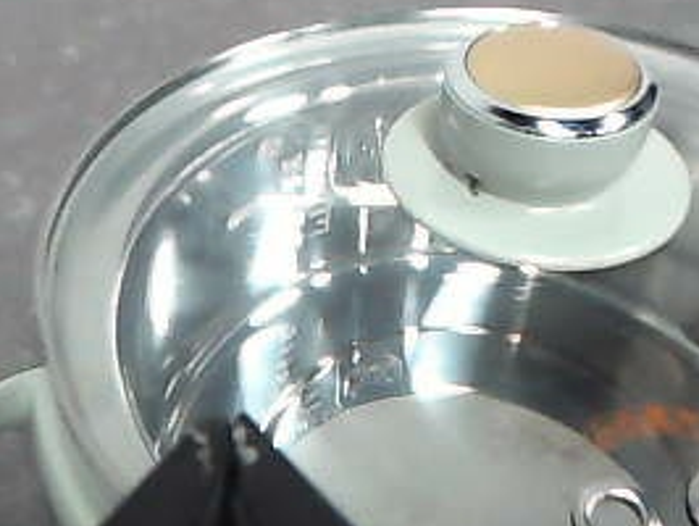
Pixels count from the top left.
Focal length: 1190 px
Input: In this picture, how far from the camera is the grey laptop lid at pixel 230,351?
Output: I don't see any grey laptop lid in this image.
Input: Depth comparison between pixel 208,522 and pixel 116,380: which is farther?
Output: My answer is pixel 116,380.
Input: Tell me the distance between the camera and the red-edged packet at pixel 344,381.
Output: I don't see a red-edged packet.
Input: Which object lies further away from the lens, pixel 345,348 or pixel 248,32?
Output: Pixel 248,32 is farther.
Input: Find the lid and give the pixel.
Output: 547,345
